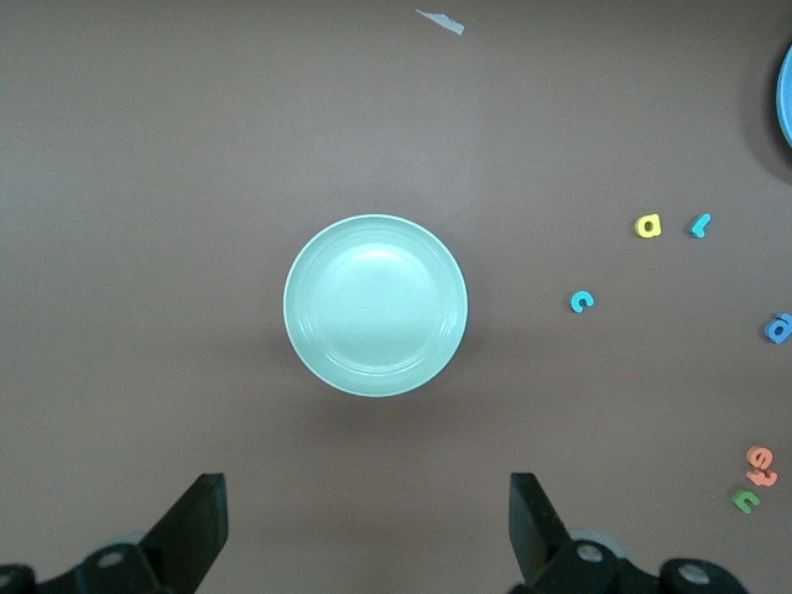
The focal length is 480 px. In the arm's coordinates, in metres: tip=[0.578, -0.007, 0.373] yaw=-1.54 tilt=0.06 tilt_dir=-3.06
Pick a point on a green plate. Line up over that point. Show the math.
Green plate: pixel (375, 296)
Spot straight below the gripper: (389, 308)
Gap right in the image ≈ -0.016 m
Gap up in the image ≈ 0.013 m
Image right, in the arm's axes = (cos(yaw), sin(yaw)) = (cos(-1.54), sin(-1.54)) = (0.031, -1.000)
Image up, in the arm's axes = (-sin(yaw), cos(yaw)) = (1.000, 0.031)
Move = gap right × image right + gap up × image up = -0.016 × (0.031, -1.000) + 0.013 × (1.000, 0.031) = (0.013, 0.016) m
New position = tip + move = (0.578, -0.007) + (0.013, 0.016) = (0.591, 0.009) m
Distance to move = √(0.013² + 0.016²) = 0.021 m
Already lined up (within 0.02 m)? 0.021 ≥ 0.02, so no
